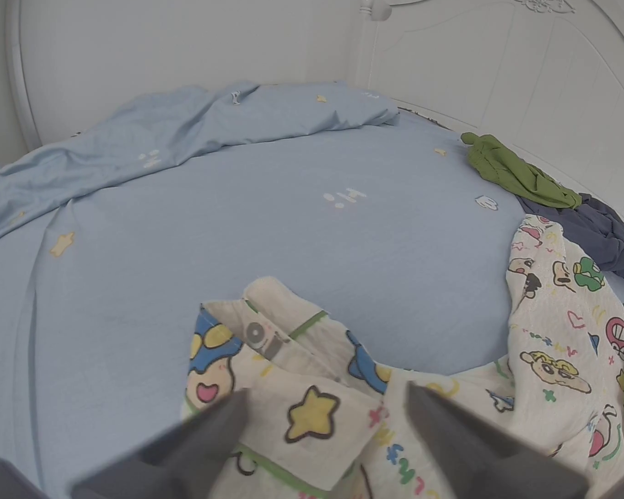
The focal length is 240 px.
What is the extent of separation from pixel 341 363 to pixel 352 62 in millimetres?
1406

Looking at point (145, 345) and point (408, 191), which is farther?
point (408, 191)

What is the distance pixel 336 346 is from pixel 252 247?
0.105 m

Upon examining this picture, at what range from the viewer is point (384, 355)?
12.5 centimetres

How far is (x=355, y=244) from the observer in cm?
19.8

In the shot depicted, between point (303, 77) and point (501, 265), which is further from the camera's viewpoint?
point (303, 77)

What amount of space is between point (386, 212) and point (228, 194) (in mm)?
169

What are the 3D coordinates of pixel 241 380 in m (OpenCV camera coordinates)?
(-0.030, 0.053, 0.087)

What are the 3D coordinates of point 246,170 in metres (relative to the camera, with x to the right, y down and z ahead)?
(-0.084, -0.103, 0.299)

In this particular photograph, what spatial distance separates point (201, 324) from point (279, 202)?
6.38 inches

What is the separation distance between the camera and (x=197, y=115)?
362mm

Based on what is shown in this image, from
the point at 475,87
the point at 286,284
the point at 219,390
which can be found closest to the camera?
the point at 219,390

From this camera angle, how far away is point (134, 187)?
26.5 cm

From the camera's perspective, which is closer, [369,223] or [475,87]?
[369,223]

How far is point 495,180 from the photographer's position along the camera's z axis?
0.367 metres

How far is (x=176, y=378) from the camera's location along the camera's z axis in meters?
0.107

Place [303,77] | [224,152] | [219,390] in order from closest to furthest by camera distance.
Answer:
[219,390] → [224,152] → [303,77]

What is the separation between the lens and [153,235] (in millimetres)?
194

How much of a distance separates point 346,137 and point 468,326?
1.374 feet

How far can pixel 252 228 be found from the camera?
0.679 ft

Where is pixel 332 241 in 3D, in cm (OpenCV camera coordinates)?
(1.7, -0.7, 20.0)

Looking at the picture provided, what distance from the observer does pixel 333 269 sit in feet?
0.576

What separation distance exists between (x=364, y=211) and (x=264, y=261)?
0.120 meters
